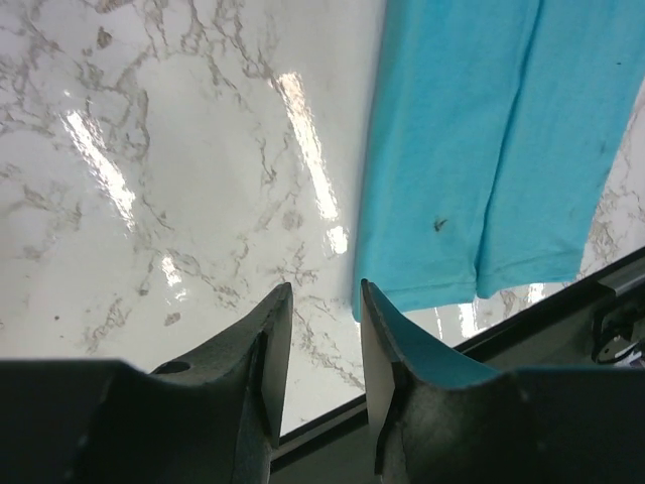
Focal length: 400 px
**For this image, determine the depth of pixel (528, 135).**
27 centimetres.

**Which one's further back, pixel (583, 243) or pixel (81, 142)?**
Pixel (583, 243).

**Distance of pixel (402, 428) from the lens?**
7 centimetres.

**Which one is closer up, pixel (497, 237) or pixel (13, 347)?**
Pixel (13, 347).

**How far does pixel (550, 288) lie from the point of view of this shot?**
35 centimetres.

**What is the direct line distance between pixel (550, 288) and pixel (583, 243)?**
5 centimetres.

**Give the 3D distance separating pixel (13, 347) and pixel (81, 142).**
12 centimetres.

